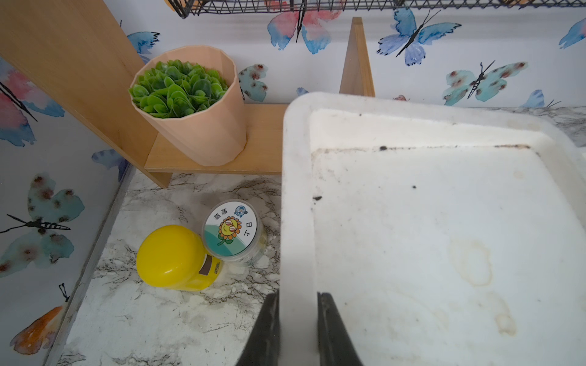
Operator: Figure out whether pixel (480, 334) or pixel (433, 188) is nearer the camera.
Options: pixel (480, 334) | pixel (433, 188)
Robot: pixel (480, 334)
Operator: Pixel (529, 237) is how far from the camera?
Options: 5 in | 3 in | 7 in
Robot: 5 in
Operator: What's the camera depth reading for pixel (200, 283)?
Options: 8 in | 6 in | 12 in
Robot: 12 in
Operator: Check whether the distance from the camera to pixel (511, 346) is below 9.3 in.
Options: No | Yes
Robot: Yes
Operator: Quick check: how far is pixel (511, 346) from pixel (433, 188)?
Options: 2 in | 3 in | 1 in
Robot: 3 in
Operator: Pick the nearer of pixel (306, 46) and pixel (326, 173).
Options: pixel (326, 173) | pixel (306, 46)
Robot: pixel (326, 173)
Operator: Based on this photo, what's the distance between pixel (200, 283) and pixel (306, 46)?
Options: 17 in | 10 in
Robot: 17 in
Operator: What is the true 3D distance from pixel (326, 173) to pixel (480, 334)?
Options: 4 in | 1 in | 2 in | 3 in
Robot: 4 in
